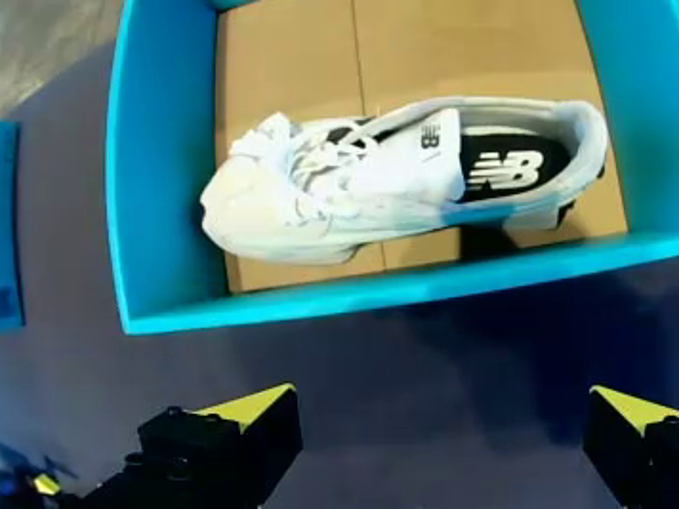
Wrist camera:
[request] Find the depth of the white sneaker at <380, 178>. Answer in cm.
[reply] 21.7 centimetres
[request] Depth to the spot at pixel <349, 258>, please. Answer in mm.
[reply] 306 millimetres
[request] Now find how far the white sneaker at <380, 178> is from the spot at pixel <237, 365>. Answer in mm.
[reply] 240 millimetres
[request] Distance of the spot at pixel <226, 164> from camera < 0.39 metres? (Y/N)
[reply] Y
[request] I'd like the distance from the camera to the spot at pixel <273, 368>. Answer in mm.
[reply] 355 millimetres
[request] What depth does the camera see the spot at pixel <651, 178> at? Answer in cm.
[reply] 22.6 centimetres
